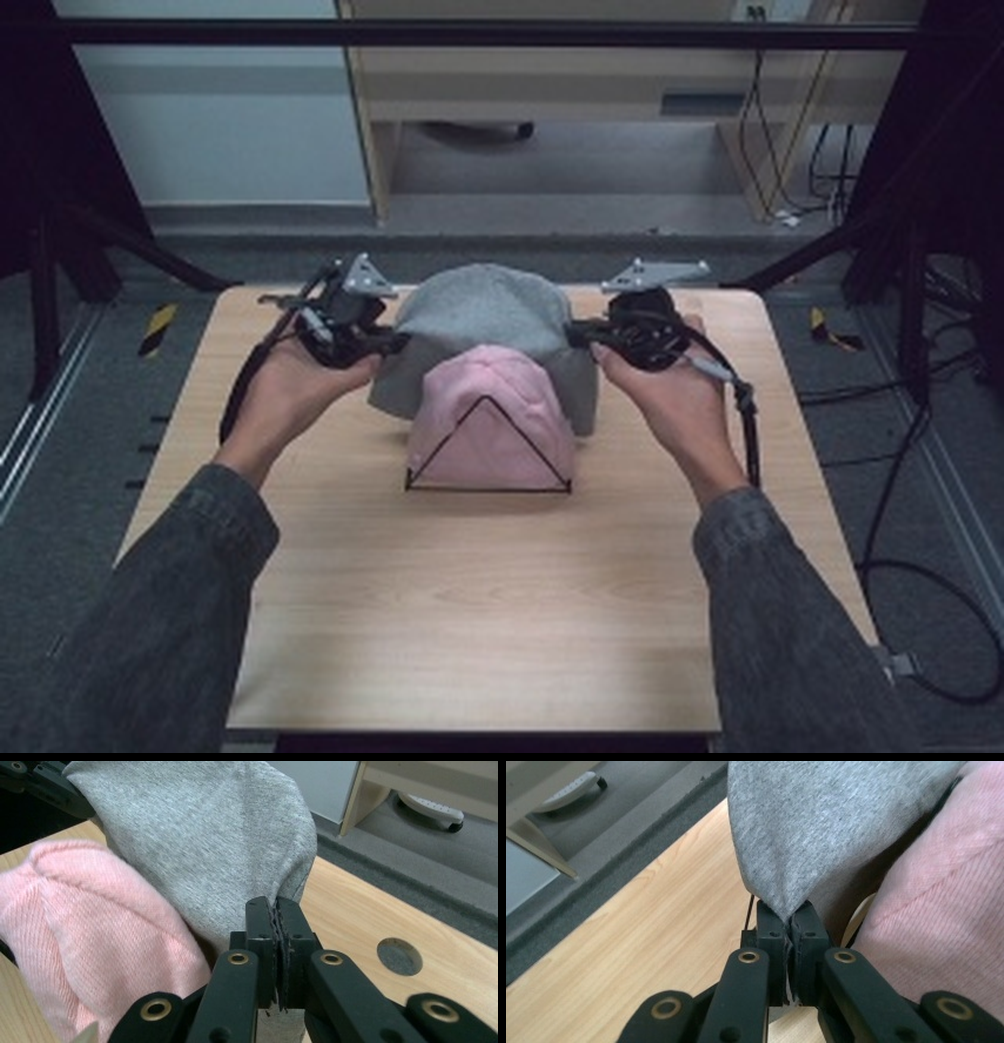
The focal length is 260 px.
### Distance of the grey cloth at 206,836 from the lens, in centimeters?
about 15.5 centimeters

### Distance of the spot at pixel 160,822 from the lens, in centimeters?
about 16.1 centimeters

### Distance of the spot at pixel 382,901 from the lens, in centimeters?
about 34.8 centimeters

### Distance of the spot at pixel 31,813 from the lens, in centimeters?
about 111.6 centimeters

